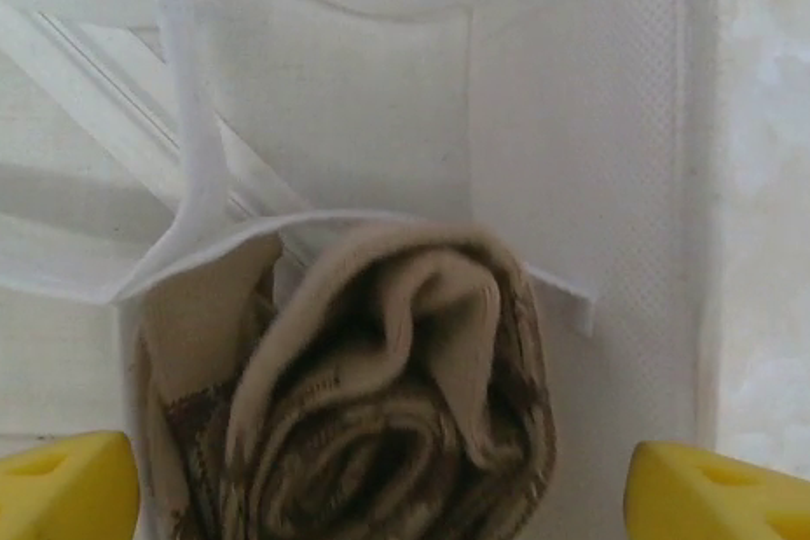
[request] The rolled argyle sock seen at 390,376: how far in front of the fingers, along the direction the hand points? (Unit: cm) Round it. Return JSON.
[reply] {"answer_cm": 1}
